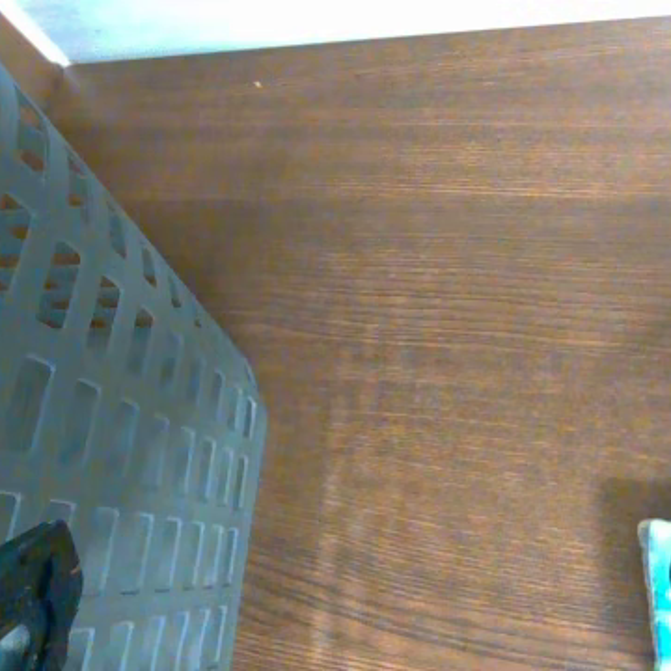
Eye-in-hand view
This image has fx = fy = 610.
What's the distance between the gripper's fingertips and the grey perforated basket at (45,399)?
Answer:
11.8 cm.
